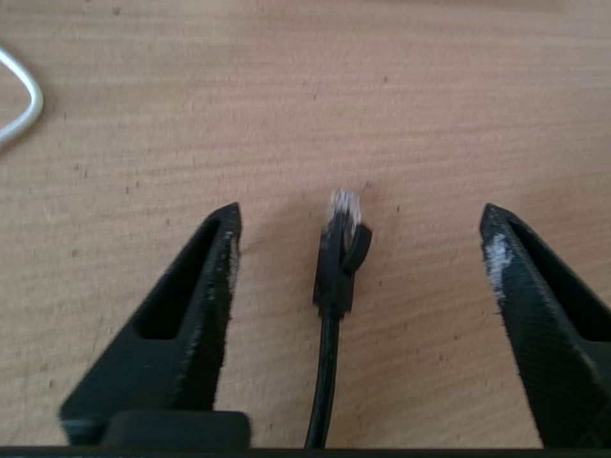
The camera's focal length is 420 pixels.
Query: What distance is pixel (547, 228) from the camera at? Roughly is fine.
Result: 0.19 m
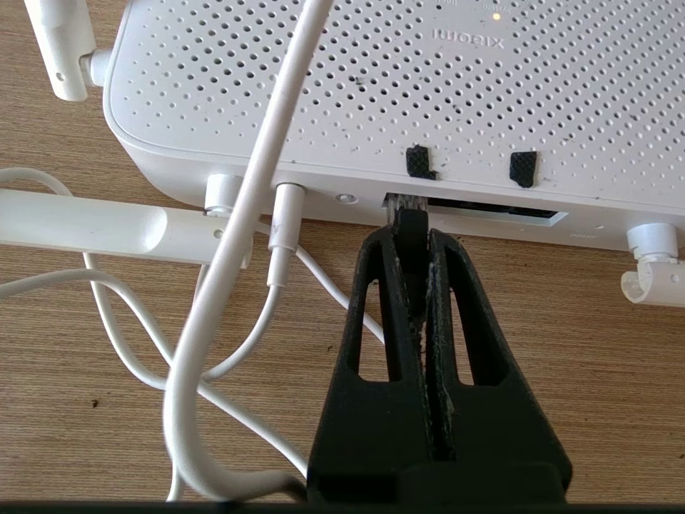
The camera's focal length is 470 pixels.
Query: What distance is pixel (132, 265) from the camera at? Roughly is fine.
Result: 0.15 m
